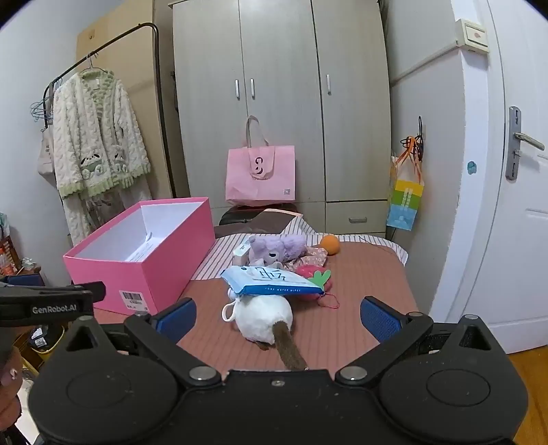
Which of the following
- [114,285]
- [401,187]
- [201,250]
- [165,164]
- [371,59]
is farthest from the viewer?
[165,164]

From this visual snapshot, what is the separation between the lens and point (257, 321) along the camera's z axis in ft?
0.965

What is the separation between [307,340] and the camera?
1.065 ft

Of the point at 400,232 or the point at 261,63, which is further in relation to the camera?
the point at 400,232

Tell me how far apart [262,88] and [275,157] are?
0.348 m

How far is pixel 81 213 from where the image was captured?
3.138 ft

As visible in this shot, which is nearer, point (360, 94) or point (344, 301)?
point (344, 301)

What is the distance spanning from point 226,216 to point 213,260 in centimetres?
65.2

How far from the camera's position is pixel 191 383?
0.053 metres

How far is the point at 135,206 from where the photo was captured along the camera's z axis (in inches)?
22.32

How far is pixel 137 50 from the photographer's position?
997mm

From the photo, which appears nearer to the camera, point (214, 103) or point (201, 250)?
point (201, 250)

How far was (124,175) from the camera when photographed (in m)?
1.135

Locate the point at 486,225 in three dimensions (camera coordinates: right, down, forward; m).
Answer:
(0.632, -0.053, 0.582)

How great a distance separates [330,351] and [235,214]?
93.2 cm

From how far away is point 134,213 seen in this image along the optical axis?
0.564 metres

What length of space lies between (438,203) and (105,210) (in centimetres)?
183.4

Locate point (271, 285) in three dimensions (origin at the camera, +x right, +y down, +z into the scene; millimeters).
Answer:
(-7, 53, 314)

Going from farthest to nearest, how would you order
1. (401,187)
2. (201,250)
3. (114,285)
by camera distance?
1. (401,187)
2. (201,250)
3. (114,285)

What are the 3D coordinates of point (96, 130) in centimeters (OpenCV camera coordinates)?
(-86.7, -53.7, 91.2)

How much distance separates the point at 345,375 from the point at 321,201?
126.6 centimetres

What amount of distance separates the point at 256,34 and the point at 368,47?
0.534 m

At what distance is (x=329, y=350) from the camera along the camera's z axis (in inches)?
12.03
